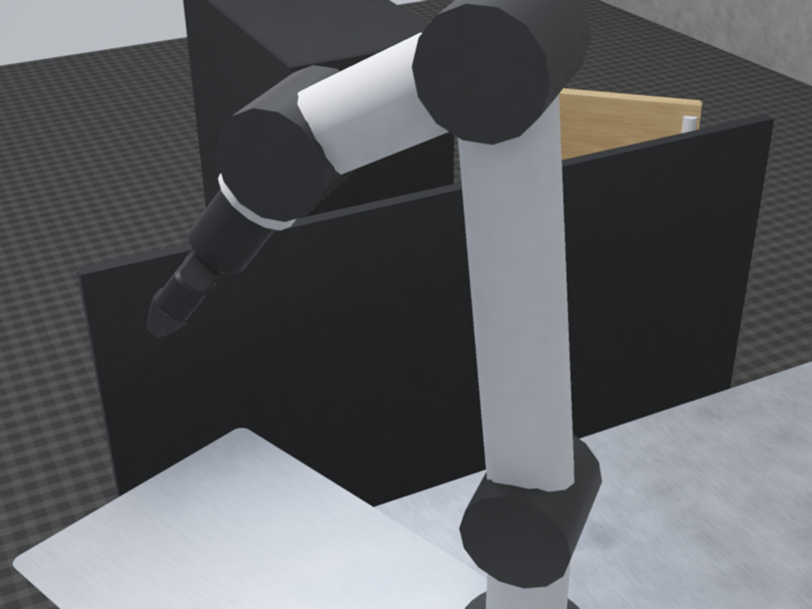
Query: Does point [649, 553] or point [533, 599] sit farther from the camera?
Result: point [649, 553]
Query: Does point [142, 348] or point [488, 595] sit farther from the camera?
Result: point [142, 348]
Query: Does point [560, 101] or point [255, 440] sit farther from the camera?
Result: point [560, 101]
